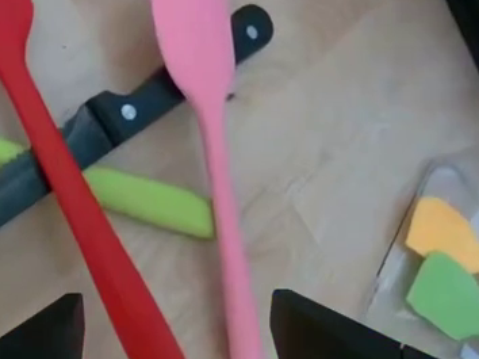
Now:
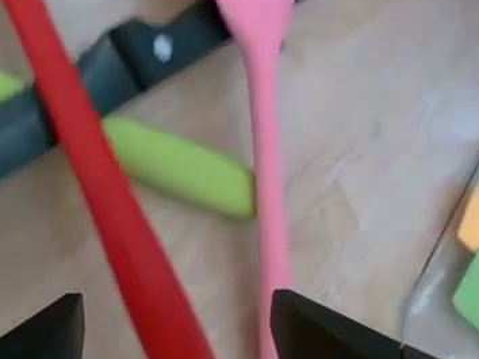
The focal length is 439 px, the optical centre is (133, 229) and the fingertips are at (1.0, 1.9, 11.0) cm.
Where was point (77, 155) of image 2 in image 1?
[65, 198]
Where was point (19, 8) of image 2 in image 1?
[16, 91]
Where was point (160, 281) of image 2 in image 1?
[135, 293]
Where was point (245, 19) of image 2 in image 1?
[192, 85]
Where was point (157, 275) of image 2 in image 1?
[132, 288]
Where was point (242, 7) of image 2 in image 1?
[189, 76]
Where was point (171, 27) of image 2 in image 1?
[134, 95]
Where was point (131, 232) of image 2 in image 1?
[110, 254]
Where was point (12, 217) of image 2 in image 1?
[19, 247]
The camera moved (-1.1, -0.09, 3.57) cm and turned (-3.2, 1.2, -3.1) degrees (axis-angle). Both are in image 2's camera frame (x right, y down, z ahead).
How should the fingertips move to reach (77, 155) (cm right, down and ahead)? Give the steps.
Match in image 1: (65, 198)
Lens distortion: small
With the camera's turn undone = (65, 198) rotated by (3.2, -1.2, 3.1) degrees = (58, 169)
Shift in x = 58 - 77 = -19 px
Pixels from centre = 58 - 133 = -75 px
Depth = (focal length * move right - pixels from centre * move ahead) / shift = (439 * (-1.1) - (-75) * 3.57) / (-19) = (-482.9 - (-267.75)) / (-19) = -215.15 / (-19) = 11.3 cm
Right of the camera = (x - centre x) * depth / focal length = (77 - 133) * 11.3 / 439 = -1.4 cm
Down from the camera = (y - centre y) * depth / focal length = (155 - 229) * 11.3 / 439 = -1.9 cm
From the fingertips = (right, down, depth) - fingertips = (-1.4, -1.9, 11.3) - (1.0, 1.9, 11.0) = (-2.4, -3.8, 0.3) cm
Would the fingertips close on that exact spot? no
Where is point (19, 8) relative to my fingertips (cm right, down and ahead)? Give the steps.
Match in image 1: (16, 91)
Lens distortion: small
With the camera's turn undone = (16, 91) rotated by (3.2, -1.2, 3.1) degrees = (12, 56)
Shift in y = 56 - 8 = 48 px
Pixels from centre = 56 - 229 = -173 px
Depth = (focal length * move down - pixels from centre * move ahead) / shift = (439 * (-0.09) - (-173) * 3.57) / 48 = (-39.51 - (-617.61)) / 48 = 578.1 / 48 = 12.0 cm
Right of the camera = (x - centre x) * depth / focal length = (19 - 133) * 12.0 / 439 = -3.1 cm
Down from the camera = (y - centre y) * depth / focal length = (8 - 229) * 12.0 / 439 = -6.0 cm
From the fingertips = (right, down, depth) - fingertips = (-3.1, -6.0, 12.0) - (1.0, 1.9, 11.0) = (-4.1, -7.9, 1.0) cm
Would the fingertips close on that exact spot? no
